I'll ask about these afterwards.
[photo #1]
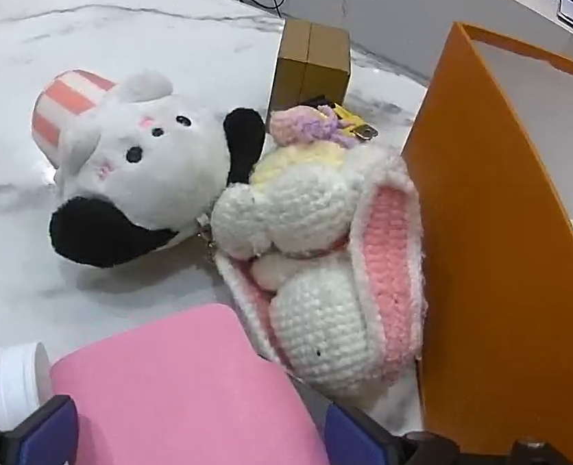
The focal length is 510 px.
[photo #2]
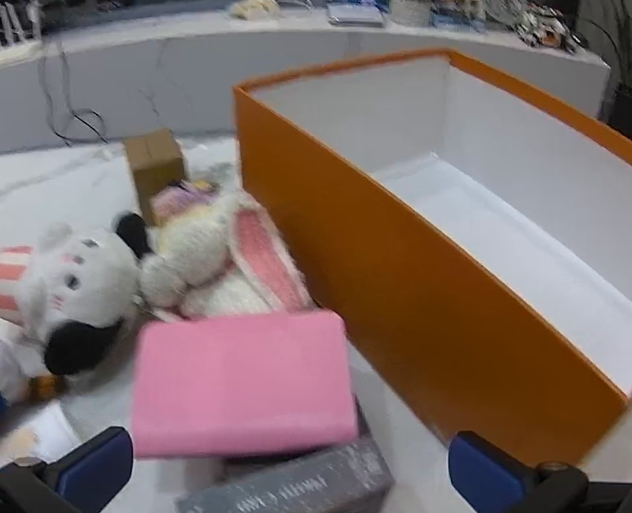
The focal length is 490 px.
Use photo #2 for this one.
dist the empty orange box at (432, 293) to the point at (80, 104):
140 cm
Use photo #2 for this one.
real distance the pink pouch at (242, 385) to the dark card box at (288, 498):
6 cm
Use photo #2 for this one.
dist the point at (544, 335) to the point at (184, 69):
130 cm
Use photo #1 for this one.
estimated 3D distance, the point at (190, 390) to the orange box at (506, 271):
12 cm
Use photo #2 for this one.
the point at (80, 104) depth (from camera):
130 cm
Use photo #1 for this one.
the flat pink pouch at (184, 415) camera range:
13 cm
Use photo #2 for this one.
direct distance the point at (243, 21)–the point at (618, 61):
123 cm
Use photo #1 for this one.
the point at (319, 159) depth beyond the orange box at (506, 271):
5 cm
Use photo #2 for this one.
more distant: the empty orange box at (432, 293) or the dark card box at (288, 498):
The empty orange box
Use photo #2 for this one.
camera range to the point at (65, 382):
27 cm
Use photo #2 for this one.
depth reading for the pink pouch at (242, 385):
21 cm
